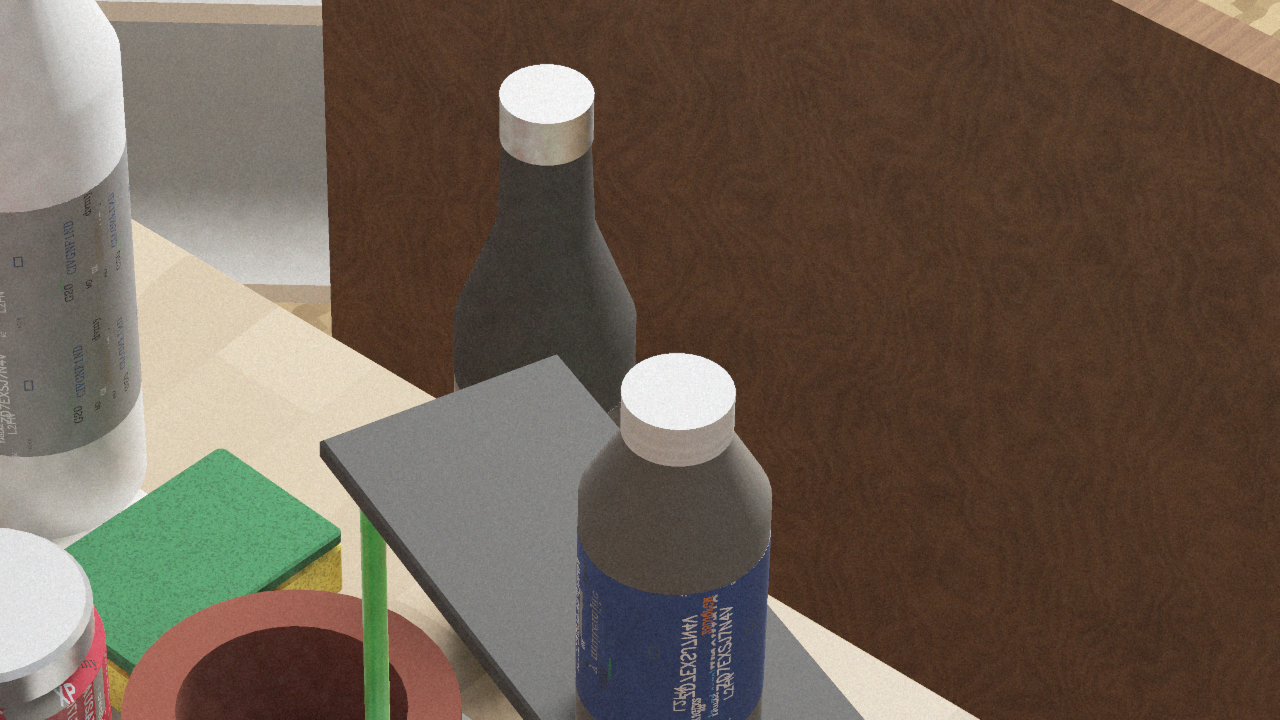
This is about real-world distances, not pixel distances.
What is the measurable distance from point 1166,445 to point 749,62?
8.49 inches

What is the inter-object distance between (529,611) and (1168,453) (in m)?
0.490

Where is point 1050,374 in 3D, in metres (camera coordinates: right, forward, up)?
(0.154, 1.869, -0.005)

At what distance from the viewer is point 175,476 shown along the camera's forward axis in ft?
5.684

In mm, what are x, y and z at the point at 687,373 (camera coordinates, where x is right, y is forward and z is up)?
(12, 1310, -4)

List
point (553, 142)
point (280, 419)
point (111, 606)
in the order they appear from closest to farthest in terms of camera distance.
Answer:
1. point (553, 142)
2. point (111, 606)
3. point (280, 419)

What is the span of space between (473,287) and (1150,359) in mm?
319

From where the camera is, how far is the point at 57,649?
1.502 m

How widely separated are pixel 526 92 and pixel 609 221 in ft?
1.404

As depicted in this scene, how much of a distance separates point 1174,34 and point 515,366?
0.280 metres

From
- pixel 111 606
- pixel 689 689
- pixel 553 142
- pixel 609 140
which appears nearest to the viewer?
pixel 689 689

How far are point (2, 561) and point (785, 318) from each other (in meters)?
0.503

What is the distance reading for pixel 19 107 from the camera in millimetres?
1625

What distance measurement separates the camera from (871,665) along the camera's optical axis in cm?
171.2

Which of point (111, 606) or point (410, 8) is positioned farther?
point (410, 8)

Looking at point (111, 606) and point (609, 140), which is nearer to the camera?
point (111, 606)

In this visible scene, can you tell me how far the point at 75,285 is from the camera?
5.512 feet

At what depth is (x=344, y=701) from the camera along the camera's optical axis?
1.671 meters

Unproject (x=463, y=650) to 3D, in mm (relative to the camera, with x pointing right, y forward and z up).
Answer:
(-61, 1714, -100)

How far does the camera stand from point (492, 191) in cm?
204.2

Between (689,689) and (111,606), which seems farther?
(111,606)

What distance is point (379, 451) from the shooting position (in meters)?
1.464

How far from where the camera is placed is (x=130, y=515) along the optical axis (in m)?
1.717
